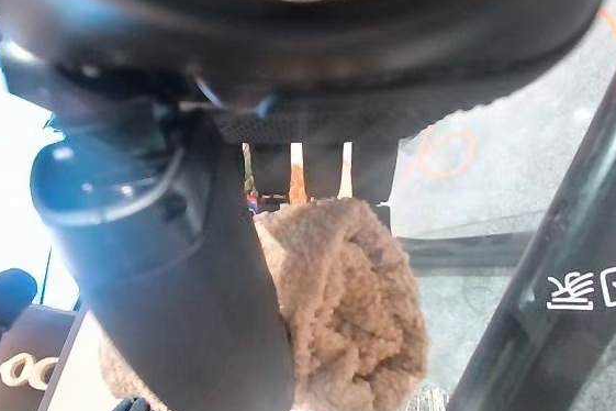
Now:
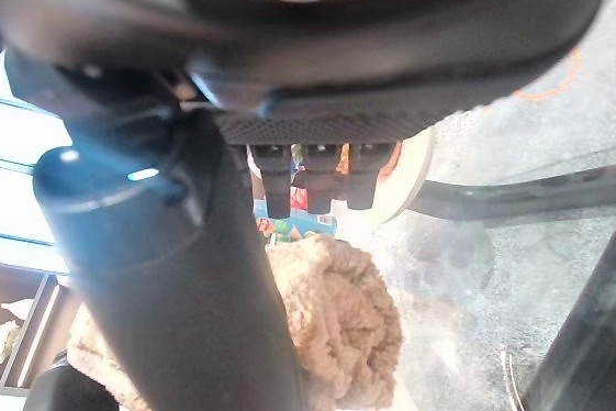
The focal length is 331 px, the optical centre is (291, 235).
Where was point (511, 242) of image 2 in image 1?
[434, 292]
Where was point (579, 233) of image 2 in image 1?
[491, 289]
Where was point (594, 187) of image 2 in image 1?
[502, 250]
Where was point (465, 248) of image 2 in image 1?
hidden
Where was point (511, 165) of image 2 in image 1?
[437, 220]
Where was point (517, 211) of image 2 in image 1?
[440, 264]
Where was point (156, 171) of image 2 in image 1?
moved
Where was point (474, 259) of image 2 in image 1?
hidden
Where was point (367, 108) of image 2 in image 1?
on the gripper
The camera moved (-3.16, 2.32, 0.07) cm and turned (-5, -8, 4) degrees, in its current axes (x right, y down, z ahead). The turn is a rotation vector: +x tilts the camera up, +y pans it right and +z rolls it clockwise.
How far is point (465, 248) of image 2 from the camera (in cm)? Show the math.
Same point in image 1: hidden, so can't triangulate
Depth by eye ≈ 77.1 cm
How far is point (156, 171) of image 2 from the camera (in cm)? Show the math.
Same point in image 1: it moved, so can't triangulate
Depth by eye ≈ 5.6 cm
